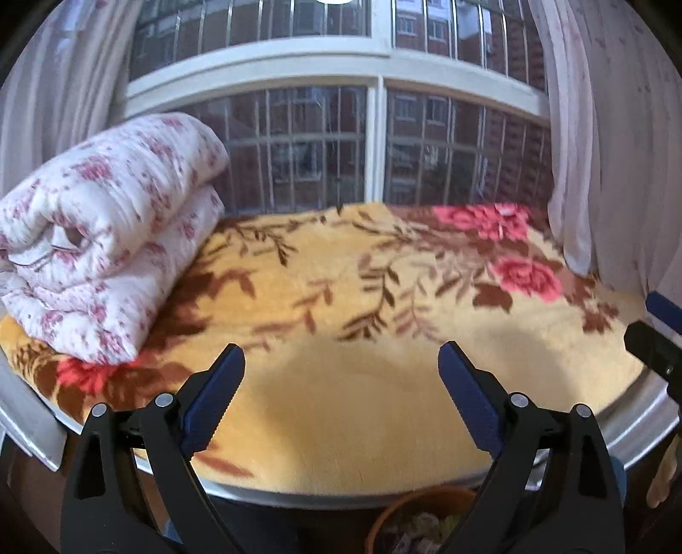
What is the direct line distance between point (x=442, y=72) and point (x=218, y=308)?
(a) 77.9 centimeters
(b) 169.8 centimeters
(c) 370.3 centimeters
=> (a) 77.9 centimeters
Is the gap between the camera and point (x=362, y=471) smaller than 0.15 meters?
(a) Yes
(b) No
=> (b) No
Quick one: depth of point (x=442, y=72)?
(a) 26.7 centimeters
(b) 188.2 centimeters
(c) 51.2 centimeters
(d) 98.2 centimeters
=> (c) 51.2 centimeters
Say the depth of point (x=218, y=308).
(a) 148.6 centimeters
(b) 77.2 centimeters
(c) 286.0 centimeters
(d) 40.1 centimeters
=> (d) 40.1 centimeters
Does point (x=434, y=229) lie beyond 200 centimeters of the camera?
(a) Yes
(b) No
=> (b) No
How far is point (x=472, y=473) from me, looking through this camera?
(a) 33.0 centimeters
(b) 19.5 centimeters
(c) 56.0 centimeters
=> (b) 19.5 centimeters
